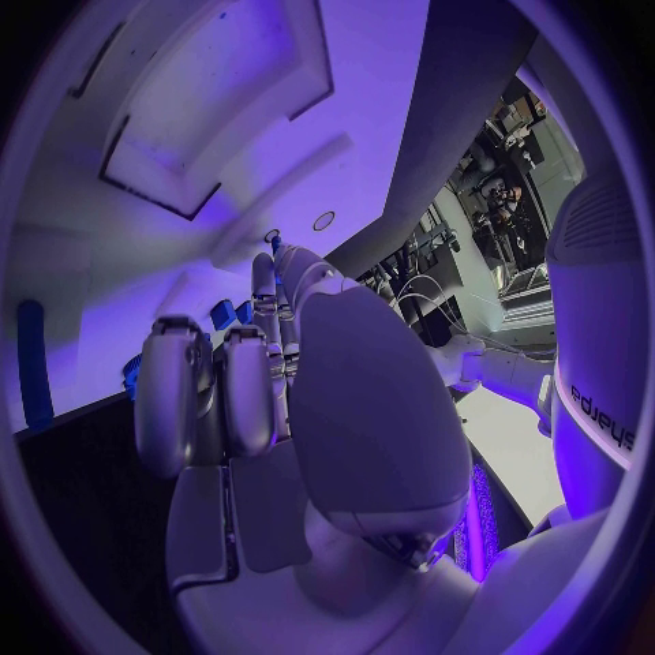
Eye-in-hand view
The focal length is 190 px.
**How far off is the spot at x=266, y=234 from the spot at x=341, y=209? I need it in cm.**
7.4 centimeters or so.

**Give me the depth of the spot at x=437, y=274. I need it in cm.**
Depth: 137.1 centimeters.

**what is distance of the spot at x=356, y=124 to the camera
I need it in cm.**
Close to 7.9 centimeters.

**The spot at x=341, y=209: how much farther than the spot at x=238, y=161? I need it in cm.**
Depth difference is 9.3 centimeters.

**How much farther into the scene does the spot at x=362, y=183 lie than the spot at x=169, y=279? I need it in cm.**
4.3 centimeters.

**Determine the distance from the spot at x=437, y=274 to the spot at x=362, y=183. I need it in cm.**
My estimate is 157.6 centimeters.

